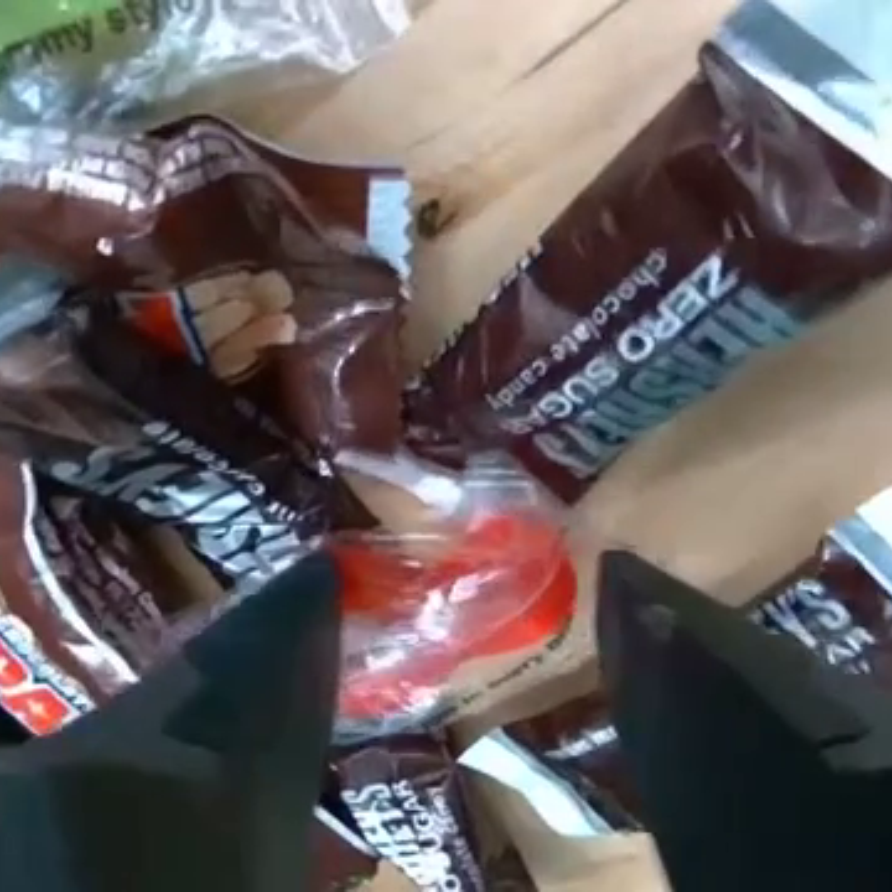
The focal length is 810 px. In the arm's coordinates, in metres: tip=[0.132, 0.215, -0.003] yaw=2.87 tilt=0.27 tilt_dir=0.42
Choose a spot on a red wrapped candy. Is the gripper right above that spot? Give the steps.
Red wrapped candy: pixel (449, 595)
Spot straight below the gripper: (478, 592)
Error right in the image: about -0.003 m
Error up in the image: about 0.004 m
Image right, in the arm's axes = (cos(yaw), sin(yaw)) = (cos(2.87), sin(2.87)) = (-0.963, 0.268)
Image up, in the arm's axes = (-sin(yaw), cos(yaw)) = (-0.268, -0.963)
Move = error right * image right + error up * image up = -0.003 * (-0.963, 0.268) + 0.004 * (-0.268, -0.963) = (0.002, -0.005) m
Goal = tip + move = (0.132, 0.215) + (0.002, -0.005) = (0.134, 0.210) m
Length of the move = sqrt(0.002^2 + (-0.005)^2) = 0.005 m
Lined up (within 0.02 m)? 0.005 < 0.02, so yes
